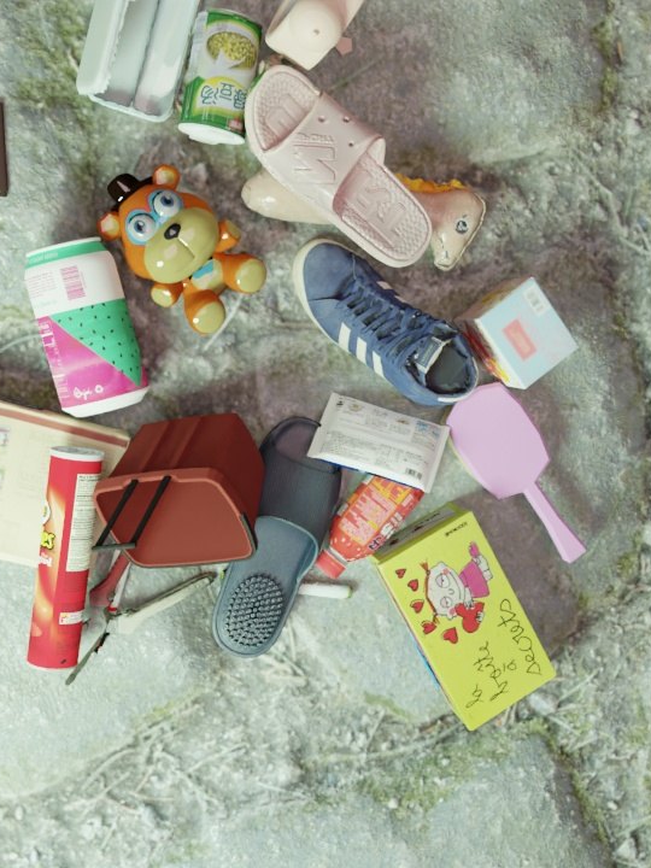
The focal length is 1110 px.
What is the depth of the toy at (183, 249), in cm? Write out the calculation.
Edges: (107, 188), (226, 311)
Real span across the line of sight ≈ 17.3 cm
Span in the image = √((226 - 107)² + (311 - 188)²) = 171 px
Distance = focal length × real span / span in the image = 1110 × 17.3 / 171 = 112.3 cm
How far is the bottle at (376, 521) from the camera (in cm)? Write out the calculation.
Edges: (398, 482), (326, 575)
Real span across the line of sight ≈ 12.7 cm
Span in the image = √((398 - 326)² + (575 - 482)²) = 118 px
Distance = focal length × real span / span in the image = 1110 × 12.7 / 118 = 119.5 cm
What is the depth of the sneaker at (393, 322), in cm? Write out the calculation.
Edges: (295, 257), (472, 391)
Real span across the line of sight ≈ 23.1 cm
Span in the image = √((472 - 295)² + (391 - 257)²) = 222 px
Distance = focal length × real span / span in the image = 1110 × 23.1 / 222 = 115.5 cm
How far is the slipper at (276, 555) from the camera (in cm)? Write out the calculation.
Edges: (314, 420), (247, 656)
Real span across the line of sight ≈ 25.8 cm
Span in the image = √((314 - 247)² + (656 - 420)²) = 245 px
Distance = focal length × real span / span in the image = 1110 × 25.8 / 245 = 116.9 cm
